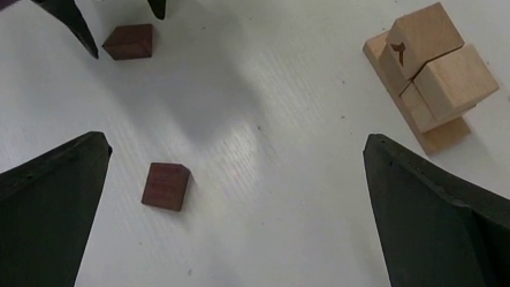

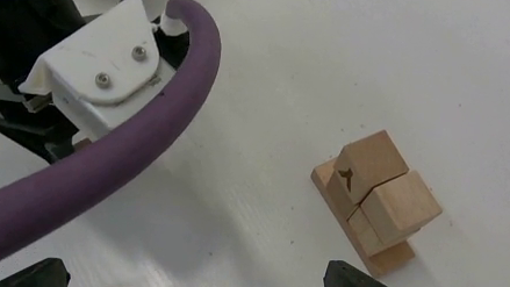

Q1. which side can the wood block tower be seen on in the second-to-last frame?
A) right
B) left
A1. A

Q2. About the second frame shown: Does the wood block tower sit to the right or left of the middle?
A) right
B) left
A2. A

